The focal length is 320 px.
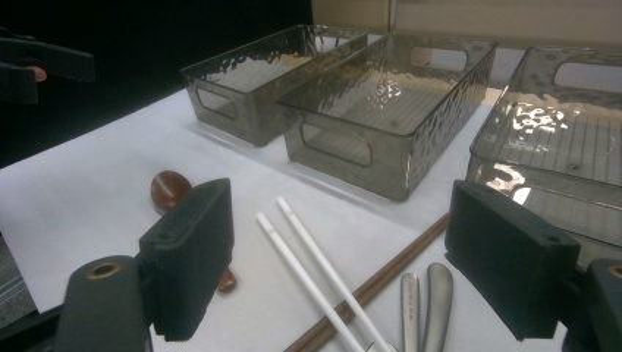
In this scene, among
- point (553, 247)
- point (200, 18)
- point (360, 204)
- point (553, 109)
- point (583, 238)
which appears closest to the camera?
point (553, 247)

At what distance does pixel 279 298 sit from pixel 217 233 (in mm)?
178

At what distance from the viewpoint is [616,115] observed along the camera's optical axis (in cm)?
36.7

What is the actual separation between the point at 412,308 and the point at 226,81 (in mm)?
429

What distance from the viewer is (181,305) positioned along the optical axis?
0.066m

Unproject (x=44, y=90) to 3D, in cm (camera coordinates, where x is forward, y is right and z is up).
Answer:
(52.2, -43.9, 14.2)

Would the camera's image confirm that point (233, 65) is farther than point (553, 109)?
Yes

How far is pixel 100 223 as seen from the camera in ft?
1.091

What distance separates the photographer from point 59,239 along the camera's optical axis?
32.0 cm

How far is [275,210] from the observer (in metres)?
0.319

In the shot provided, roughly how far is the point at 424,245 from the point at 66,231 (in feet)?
1.162

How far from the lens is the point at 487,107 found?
421 mm

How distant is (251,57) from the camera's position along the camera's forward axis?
531 millimetres

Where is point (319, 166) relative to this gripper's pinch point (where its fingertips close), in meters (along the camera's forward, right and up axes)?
(0.238, 0.000, 0.017)

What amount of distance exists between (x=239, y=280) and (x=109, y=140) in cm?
35.5

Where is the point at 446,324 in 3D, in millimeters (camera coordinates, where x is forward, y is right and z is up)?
(207, 89, -97)

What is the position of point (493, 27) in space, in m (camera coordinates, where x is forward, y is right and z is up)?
(0.619, 0.358, 0.292)

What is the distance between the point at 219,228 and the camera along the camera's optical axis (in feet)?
0.278

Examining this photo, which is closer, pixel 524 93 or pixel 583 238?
pixel 583 238

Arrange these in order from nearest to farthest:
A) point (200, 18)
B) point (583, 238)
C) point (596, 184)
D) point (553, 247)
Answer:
point (553, 247) < point (596, 184) < point (583, 238) < point (200, 18)

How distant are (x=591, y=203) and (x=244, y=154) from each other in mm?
334

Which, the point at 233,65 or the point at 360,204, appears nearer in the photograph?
the point at 360,204

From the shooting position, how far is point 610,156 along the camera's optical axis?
32.3 cm

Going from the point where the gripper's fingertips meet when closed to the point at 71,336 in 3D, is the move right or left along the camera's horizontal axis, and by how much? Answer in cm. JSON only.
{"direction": "left", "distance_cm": 4.3}

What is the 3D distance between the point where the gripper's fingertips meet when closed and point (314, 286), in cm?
14.3

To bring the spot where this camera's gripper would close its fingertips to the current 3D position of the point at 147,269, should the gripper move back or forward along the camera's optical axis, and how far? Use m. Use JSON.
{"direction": "back", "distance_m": 0.047}

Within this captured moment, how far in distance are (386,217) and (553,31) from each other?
21.46 inches
